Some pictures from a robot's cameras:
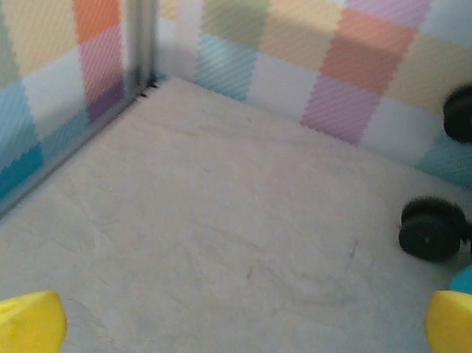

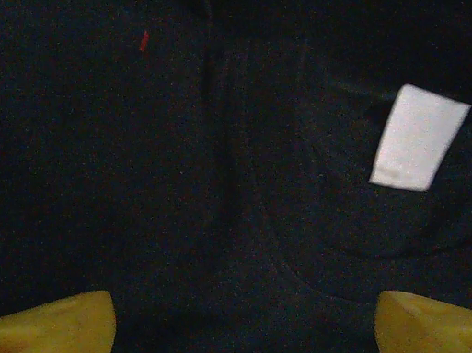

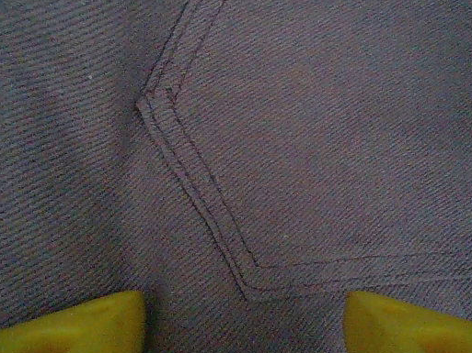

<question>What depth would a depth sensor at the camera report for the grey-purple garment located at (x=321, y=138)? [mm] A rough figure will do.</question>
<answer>Estimated at 113 mm.</answer>
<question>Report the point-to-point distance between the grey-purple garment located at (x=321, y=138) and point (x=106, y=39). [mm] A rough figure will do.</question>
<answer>About 67 mm apart.</answer>
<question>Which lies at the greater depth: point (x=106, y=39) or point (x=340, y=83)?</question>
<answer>Point (x=340, y=83) sits farther back.</answer>
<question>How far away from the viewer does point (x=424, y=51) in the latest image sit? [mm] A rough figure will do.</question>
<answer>Depth: 125 mm.</answer>
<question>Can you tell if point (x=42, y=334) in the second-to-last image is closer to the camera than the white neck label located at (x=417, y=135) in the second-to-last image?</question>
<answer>yes</answer>
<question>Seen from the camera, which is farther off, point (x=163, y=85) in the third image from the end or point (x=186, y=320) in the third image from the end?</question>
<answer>Point (x=163, y=85) in the third image from the end is the more distant one.</answer>
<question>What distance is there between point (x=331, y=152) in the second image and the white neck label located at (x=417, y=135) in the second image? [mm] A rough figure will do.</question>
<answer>I get 44 mm.</answer>
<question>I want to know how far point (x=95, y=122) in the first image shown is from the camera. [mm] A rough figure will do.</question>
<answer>Looks like 502 mm.</answer>
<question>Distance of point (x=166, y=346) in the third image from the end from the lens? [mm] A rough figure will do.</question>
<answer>About 282 mm from the camera.</answer>
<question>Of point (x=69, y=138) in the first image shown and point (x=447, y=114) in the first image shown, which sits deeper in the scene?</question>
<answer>Point (x=69, y=138) in the first image shown is the more distant one.</answer>
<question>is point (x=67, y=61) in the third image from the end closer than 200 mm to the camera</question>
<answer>no</answer>
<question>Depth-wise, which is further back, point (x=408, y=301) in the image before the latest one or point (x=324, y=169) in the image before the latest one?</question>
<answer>It's point (x=324, y=169) in the image before the latest one.</answer>
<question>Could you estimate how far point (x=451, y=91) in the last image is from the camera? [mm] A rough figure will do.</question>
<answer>It's roughly 129 mm from the lens.</answer>
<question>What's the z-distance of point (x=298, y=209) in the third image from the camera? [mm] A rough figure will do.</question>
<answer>Depth: 108 mm.</answer>
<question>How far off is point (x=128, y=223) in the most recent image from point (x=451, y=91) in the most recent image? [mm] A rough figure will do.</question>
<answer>Best guess: 120 mm.</answer>
